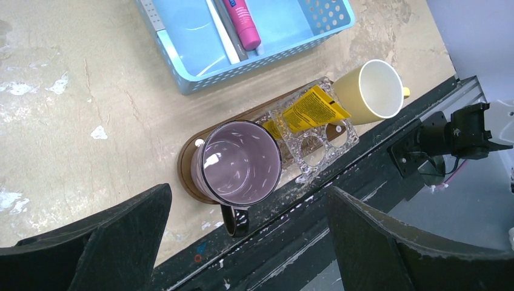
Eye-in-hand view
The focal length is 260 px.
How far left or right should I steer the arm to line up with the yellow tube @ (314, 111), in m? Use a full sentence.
Seen from the wrist camera, the yellow tube @ (314, 111) is offset from the fingertips by 0.062 metres to the right.
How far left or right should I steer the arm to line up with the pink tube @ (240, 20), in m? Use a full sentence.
Seen from the wrist camera, the pink tube @ (240, 20) is offset from the fingertips by 0.023 metres to the left.
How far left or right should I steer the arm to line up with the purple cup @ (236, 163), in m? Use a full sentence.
Seen from the wrist camera, the purple cup @ (236, 163) is offset from the fingertips by 0.024 metres to the left.
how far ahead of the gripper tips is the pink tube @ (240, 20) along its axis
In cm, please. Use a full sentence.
Projected onto the approach axis, the distance from the fingertips to the pink tube @ (240, 20) comes to 31.8 centimetres.
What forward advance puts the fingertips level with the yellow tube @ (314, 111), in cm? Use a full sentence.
The remaining forward travel before the fingers are even with the yellow tube @ (314, 111) is 12.2 centimetres.
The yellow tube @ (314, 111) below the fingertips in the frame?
No.
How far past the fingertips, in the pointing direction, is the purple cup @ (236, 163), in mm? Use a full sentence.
Only counting the approach direction, the purple cup @ (236, 163) is forward of the fingertip plane by 136 millimetres.
